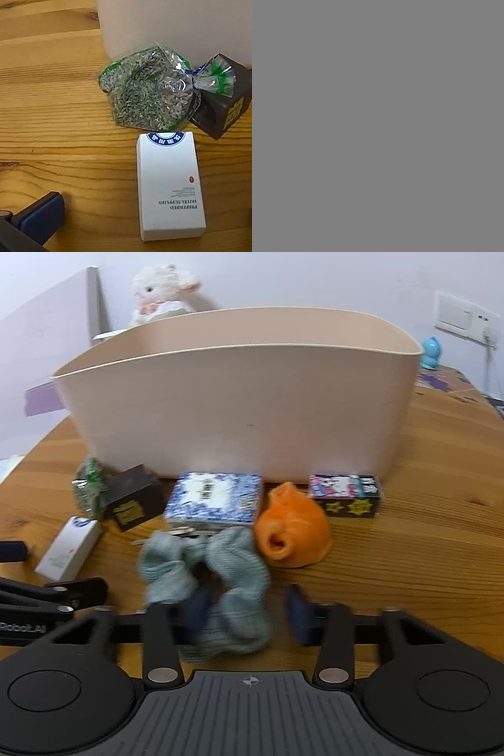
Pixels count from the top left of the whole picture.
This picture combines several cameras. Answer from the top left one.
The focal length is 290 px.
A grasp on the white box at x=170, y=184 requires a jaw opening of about 0.032 m.
